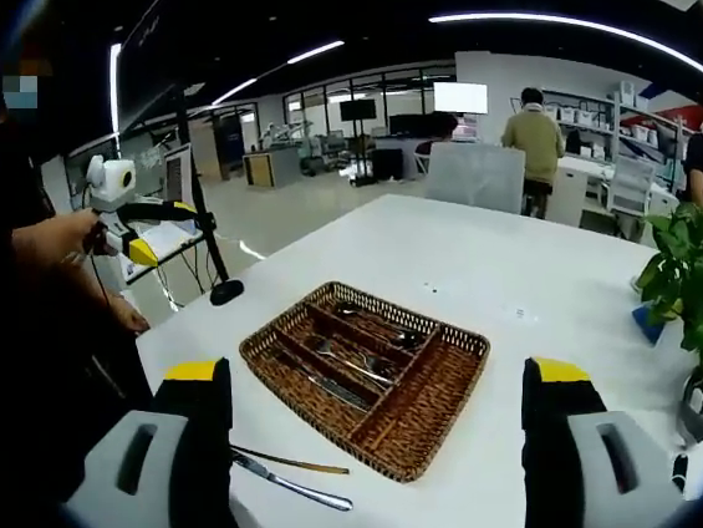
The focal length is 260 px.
Euclidean distance the tray at 438,404 to the thin gold-coloured utensil at 289,462 ... 231 mm
Euclidean distance pixel 312,323 to pixel 362,186 ... 4169 mm
Euclidean distance pixel 284,94 to pixel 488,284 ... 7342 mm
